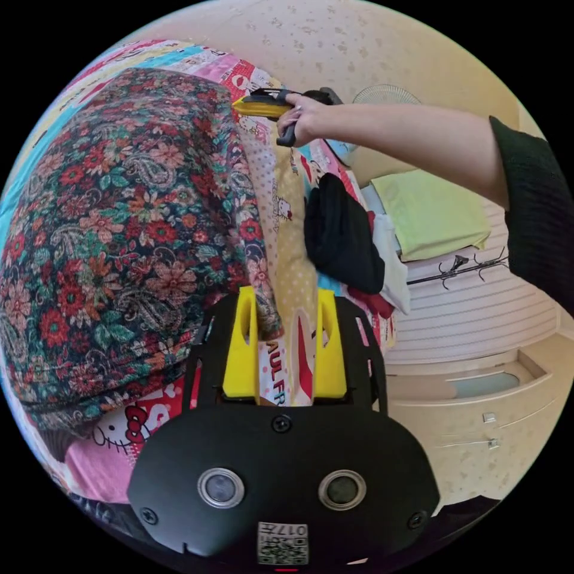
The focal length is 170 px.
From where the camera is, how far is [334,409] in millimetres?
50
